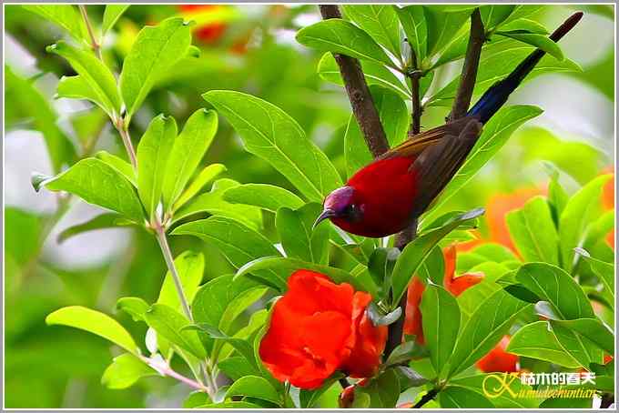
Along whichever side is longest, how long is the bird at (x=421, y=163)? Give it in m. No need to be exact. 0.14 m
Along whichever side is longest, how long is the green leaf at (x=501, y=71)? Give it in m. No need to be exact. 0.06 m
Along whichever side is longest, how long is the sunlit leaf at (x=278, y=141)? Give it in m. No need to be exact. 0.06 m
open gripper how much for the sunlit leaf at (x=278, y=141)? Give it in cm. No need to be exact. 2 cm
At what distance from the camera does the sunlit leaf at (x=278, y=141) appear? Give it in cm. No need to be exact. 55 cm
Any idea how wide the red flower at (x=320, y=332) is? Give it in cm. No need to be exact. 5 cm
